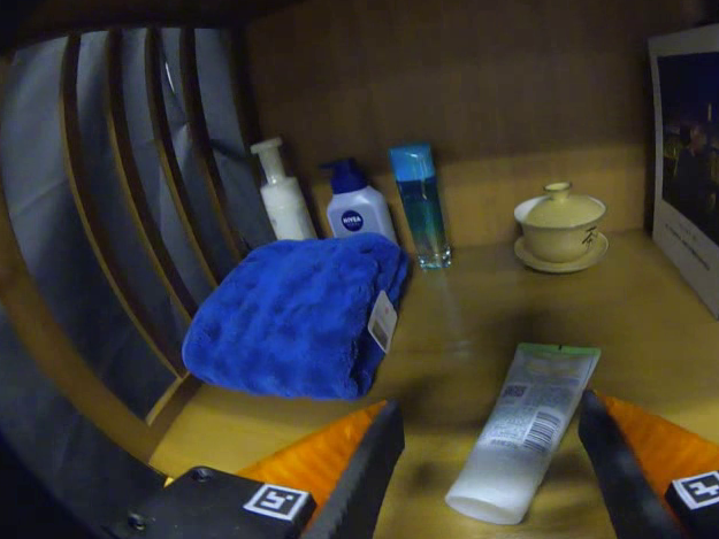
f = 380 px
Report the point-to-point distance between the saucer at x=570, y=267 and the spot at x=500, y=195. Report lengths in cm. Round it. 12
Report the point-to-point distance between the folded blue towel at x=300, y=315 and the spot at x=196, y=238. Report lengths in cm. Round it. 14
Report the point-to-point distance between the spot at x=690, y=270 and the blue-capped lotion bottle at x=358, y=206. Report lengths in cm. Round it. 32
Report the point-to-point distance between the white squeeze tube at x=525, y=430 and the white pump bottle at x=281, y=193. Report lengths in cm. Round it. 35
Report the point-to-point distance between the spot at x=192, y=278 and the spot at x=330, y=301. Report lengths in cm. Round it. 15
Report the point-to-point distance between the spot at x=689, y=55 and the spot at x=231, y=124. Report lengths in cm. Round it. 44
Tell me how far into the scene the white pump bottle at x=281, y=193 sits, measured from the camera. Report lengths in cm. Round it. 40
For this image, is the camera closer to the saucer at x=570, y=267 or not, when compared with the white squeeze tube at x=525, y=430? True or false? false
